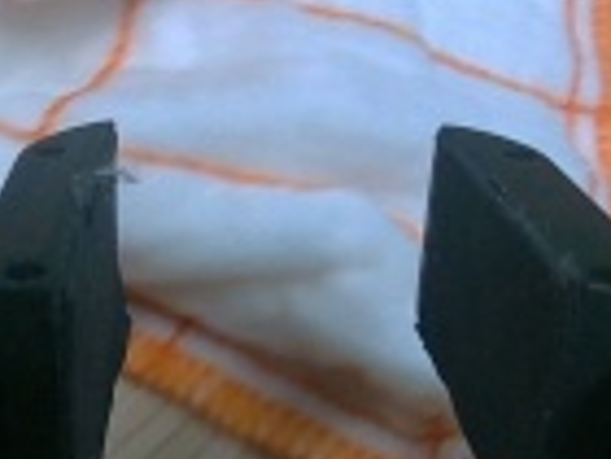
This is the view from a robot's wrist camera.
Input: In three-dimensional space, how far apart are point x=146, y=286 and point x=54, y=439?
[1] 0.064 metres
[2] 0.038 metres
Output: 1
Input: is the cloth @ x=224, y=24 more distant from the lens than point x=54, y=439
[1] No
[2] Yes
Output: 2
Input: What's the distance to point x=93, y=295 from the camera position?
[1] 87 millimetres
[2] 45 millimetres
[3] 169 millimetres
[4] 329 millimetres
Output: 1
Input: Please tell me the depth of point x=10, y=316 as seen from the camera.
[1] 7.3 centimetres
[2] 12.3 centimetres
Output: 1
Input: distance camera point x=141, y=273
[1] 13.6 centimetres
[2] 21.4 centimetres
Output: 1
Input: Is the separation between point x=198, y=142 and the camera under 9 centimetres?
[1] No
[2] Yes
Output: 1
